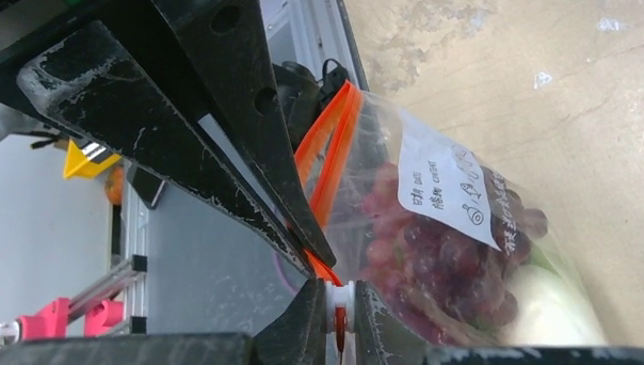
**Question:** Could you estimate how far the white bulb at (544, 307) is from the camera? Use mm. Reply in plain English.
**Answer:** It's roughly 231 millimeters from the lens.

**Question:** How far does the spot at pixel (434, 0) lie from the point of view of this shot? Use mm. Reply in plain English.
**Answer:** Maybe 534 millimeters.

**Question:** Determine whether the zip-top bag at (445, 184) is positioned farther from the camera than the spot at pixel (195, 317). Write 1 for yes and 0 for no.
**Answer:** 0

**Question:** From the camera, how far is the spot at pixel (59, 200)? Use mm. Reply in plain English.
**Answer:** The spot at pixel (59, 200) sits about 2661 millimeters away.

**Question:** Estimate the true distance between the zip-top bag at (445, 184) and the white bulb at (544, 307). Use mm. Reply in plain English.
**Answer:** Just about 81 millimeters.

